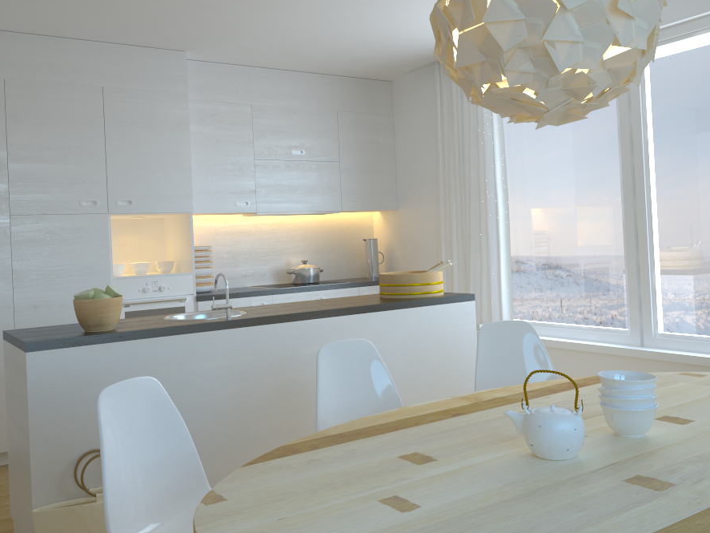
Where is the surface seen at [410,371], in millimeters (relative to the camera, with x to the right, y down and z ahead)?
(296, 562, 3846)

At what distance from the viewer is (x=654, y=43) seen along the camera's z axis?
180 cm

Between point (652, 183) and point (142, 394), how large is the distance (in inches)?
135

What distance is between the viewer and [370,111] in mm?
6152

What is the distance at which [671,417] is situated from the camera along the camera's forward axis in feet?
6.87

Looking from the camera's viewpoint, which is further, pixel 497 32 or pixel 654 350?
pixel 654 350

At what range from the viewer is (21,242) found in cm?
440

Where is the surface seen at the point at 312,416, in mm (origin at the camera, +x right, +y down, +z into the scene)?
(-208, 731, 3502)

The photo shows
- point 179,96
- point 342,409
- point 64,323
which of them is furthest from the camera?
point 179,96

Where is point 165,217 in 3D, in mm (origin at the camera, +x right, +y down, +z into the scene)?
(-1475, -380, 5472)

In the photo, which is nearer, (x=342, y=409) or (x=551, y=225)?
(x=342, y=409)

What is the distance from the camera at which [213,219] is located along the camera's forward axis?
5.75 metres

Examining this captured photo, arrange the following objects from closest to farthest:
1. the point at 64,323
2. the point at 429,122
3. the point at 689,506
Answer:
the point at 689,506, the point at 64,323, the point at 429,122

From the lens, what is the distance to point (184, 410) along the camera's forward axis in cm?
313

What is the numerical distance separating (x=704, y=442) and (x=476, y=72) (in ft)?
3.69

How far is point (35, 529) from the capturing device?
106 inches

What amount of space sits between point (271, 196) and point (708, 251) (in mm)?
3122

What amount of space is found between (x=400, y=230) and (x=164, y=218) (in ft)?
6.77

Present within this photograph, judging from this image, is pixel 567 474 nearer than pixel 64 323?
Yes

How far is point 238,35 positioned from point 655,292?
10.3 ft

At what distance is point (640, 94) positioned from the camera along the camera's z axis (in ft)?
14.3

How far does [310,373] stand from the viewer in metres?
3.49

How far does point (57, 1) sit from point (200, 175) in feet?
5.55
